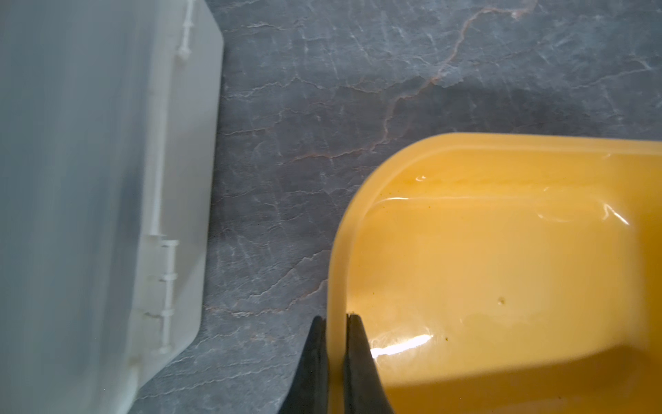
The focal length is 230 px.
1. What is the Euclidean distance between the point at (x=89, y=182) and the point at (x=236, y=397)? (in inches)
6.3 inches
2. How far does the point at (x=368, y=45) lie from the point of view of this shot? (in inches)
8.1 inches
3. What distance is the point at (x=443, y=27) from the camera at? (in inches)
8.1 inches
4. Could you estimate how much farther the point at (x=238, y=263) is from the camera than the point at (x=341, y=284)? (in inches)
4.0 inches
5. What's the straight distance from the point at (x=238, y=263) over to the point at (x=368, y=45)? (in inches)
8.1 inches
